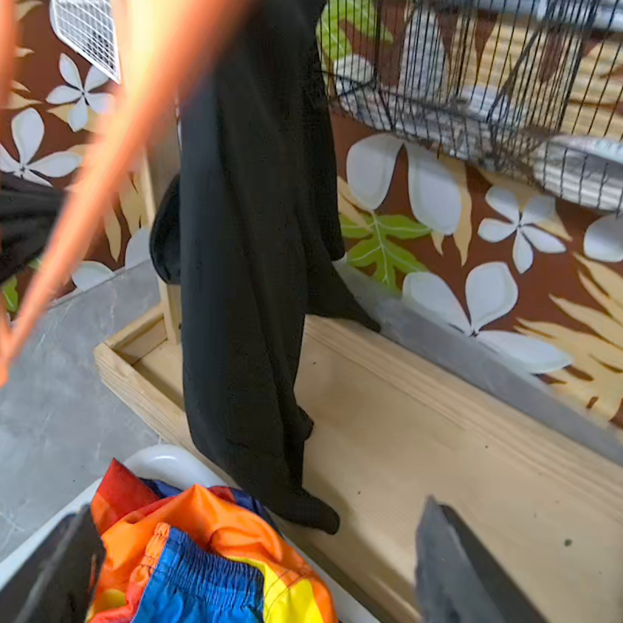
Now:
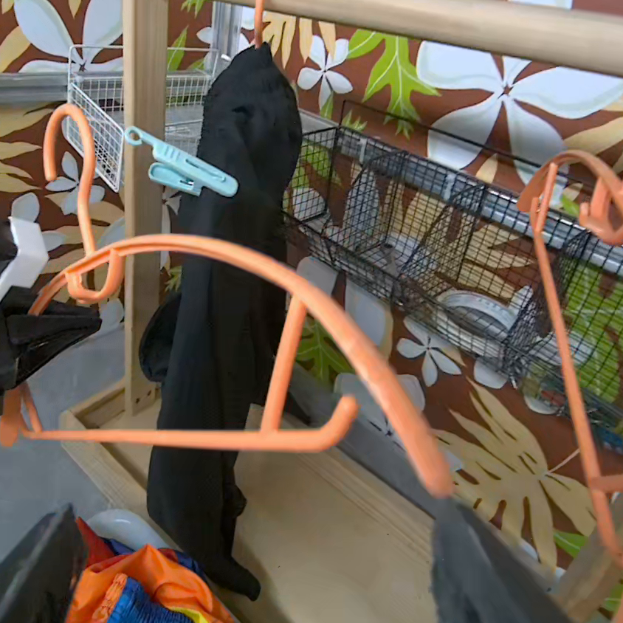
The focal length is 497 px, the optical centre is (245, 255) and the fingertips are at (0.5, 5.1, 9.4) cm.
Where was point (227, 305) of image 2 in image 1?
[253, 167]
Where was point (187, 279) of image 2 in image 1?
[188, 136]
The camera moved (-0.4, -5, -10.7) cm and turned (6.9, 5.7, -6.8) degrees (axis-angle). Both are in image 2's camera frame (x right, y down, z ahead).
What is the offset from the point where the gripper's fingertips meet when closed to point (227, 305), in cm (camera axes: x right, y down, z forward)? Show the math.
Match in image 1: (253, 167)
Lens distortion: small, but non-square pixels can throw off triangulation
Depth by eye ≈ 35.1 cm
Right of the camera ≈ -1.3 cm
Down from the camera ≈ 3.3 cm
From the fingertips = (right, down, depth) - fingertips = (-1.3, 3.3, 35.1) - (0.5, 5.1, 9.4) = (-1.8, -1.8, 25.7) cm
Would closing now pinch that exact spot? no
